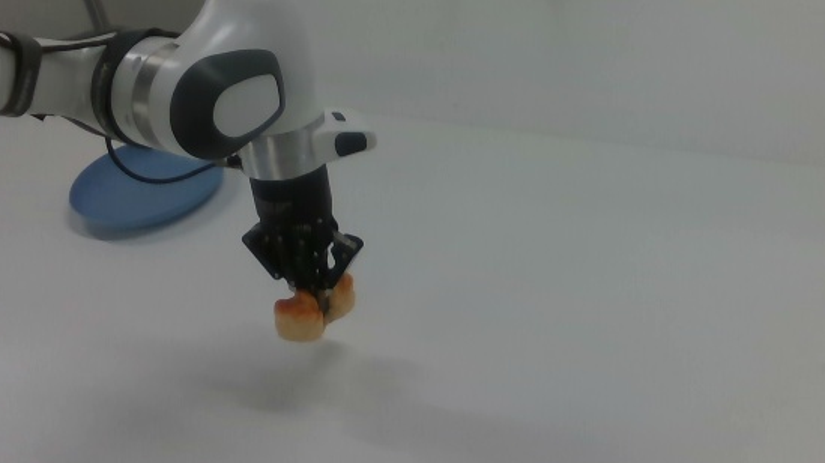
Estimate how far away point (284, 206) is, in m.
0.865
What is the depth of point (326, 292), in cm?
95.1
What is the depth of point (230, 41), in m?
0.755
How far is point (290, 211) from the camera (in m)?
0.867
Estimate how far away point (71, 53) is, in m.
0.756
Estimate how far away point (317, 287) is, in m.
0.933
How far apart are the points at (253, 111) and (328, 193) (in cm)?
16.0
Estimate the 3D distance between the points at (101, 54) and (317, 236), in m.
0.265
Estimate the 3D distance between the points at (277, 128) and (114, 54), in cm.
14.9
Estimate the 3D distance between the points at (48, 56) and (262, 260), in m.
0.308
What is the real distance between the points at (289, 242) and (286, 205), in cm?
6.7
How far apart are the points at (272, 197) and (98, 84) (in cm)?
18.7
